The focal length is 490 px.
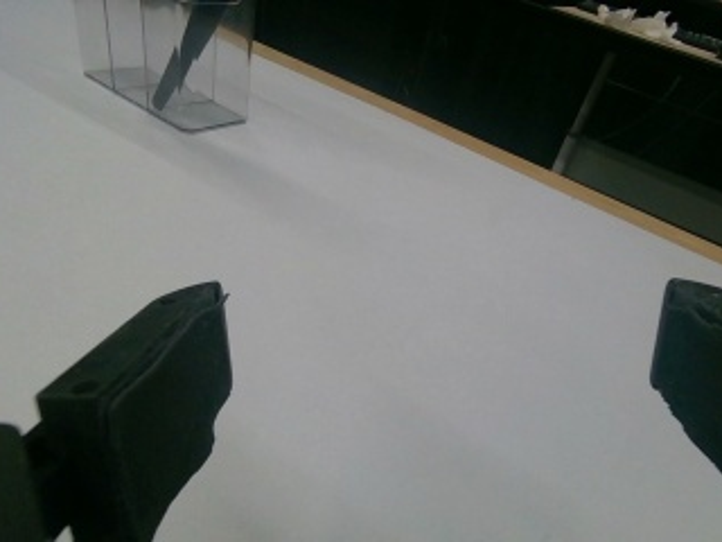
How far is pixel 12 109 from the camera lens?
33.2 cm

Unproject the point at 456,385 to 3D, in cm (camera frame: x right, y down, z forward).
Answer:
(4.2, 5.0, 21.2)

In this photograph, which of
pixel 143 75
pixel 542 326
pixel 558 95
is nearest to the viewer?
pixel 542 326

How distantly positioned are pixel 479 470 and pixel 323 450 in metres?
0.058

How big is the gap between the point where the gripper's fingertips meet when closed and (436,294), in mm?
153

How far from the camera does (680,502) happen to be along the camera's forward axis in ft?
0.600

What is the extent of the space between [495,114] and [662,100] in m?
0.515

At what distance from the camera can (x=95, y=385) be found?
0.208 ft

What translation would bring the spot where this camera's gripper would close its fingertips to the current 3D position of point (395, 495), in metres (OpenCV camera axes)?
(-0.005, 0.070, 0.054)

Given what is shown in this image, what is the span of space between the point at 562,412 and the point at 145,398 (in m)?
0.191

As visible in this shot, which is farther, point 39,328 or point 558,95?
point 558,95

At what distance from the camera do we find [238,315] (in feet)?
0.729

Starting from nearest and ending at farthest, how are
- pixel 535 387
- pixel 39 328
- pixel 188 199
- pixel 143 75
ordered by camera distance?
pixel 39 328, pixel 535 387, pixel 188 199, pixel 143 75

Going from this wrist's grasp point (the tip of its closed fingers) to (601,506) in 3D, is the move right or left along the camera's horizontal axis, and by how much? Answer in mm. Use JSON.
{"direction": "right", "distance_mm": 72}

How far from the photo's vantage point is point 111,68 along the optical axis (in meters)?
0.378

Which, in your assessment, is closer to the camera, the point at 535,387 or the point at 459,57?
the point at 535,387

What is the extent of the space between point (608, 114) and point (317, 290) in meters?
1.597

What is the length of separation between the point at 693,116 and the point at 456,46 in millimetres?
761

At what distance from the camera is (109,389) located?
2.45 inches

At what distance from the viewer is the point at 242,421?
179mm

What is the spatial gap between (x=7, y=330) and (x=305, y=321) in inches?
4.39

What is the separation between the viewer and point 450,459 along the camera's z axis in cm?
18.1

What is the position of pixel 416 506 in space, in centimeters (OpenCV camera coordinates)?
(1.9, 8.0, 16.4)

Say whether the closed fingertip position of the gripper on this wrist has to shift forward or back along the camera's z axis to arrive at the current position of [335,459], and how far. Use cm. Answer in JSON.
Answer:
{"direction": "forward", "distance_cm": 6.1}

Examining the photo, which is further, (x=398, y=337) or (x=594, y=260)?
(x=594, y=260)

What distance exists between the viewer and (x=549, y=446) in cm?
19.4

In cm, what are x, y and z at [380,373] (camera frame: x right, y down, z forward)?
(0.9, 4.4, 20.9)
